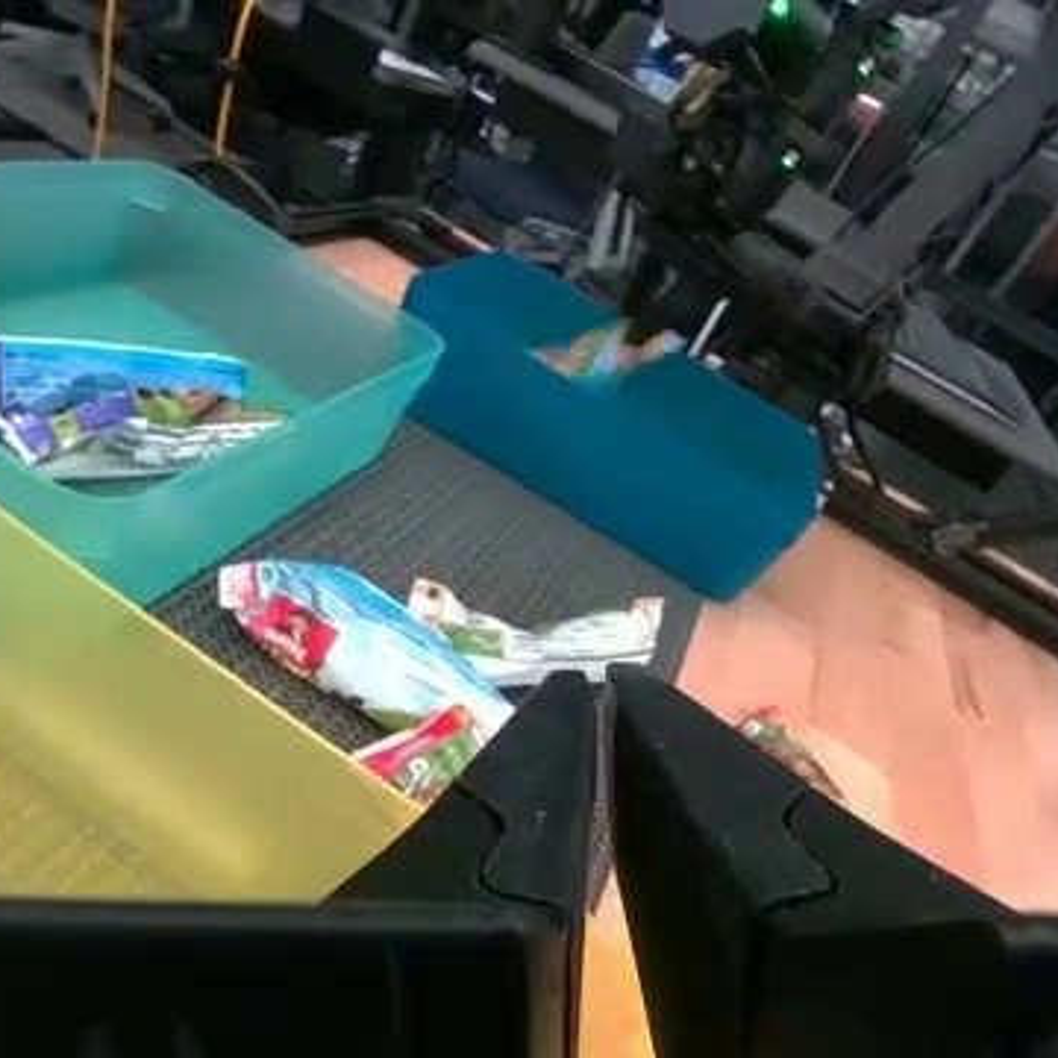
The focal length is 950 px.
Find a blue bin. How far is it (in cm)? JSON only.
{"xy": [662, 454], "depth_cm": 50.6}
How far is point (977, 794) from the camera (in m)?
0.496
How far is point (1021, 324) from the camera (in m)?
3.180
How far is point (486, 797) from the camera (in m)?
0.071
